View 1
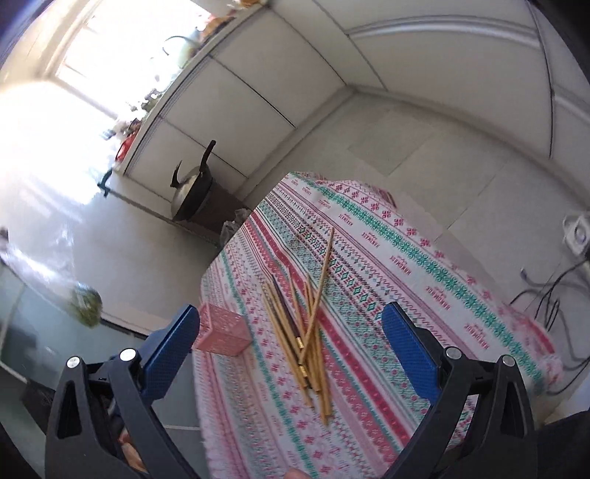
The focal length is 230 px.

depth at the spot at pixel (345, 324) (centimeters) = 30.6
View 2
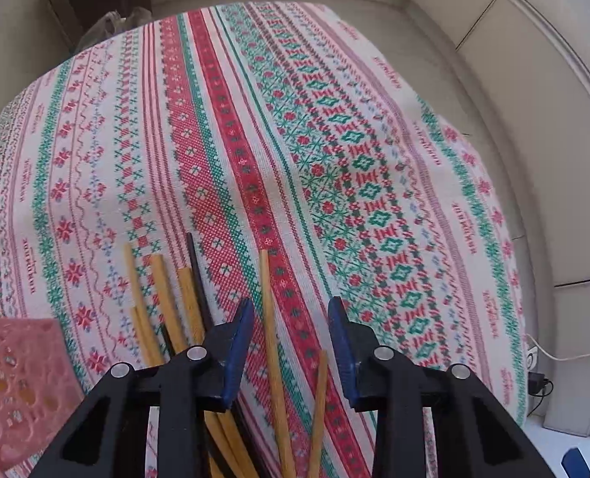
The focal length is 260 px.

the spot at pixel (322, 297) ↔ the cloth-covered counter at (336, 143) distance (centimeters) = 9.2
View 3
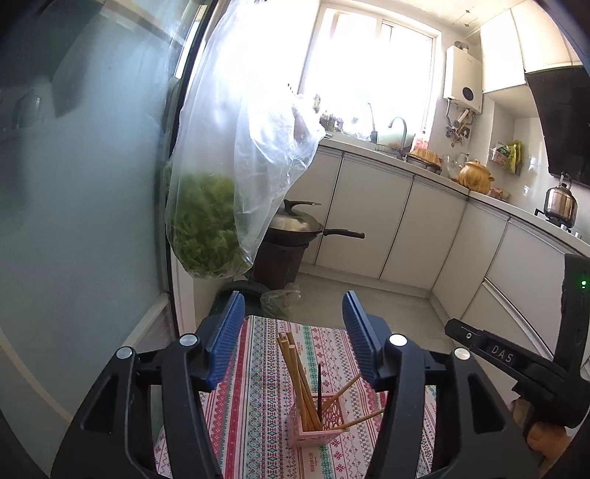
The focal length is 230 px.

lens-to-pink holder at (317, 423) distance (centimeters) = 28.6
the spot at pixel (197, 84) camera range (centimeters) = 17.0
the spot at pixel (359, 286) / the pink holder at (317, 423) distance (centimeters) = 111.1
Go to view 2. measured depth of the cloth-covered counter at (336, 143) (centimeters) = 15.2
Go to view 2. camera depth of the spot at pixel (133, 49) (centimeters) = 15.5
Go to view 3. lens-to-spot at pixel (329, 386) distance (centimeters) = 41.1
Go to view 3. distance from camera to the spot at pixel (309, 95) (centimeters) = 154.0
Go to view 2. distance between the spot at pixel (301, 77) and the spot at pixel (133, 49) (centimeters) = 16.1
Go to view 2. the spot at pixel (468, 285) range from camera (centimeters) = 15.5
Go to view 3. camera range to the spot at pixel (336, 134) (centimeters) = 156.3
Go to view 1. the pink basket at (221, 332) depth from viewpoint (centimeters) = 37.4
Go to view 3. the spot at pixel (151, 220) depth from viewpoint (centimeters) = 26.4
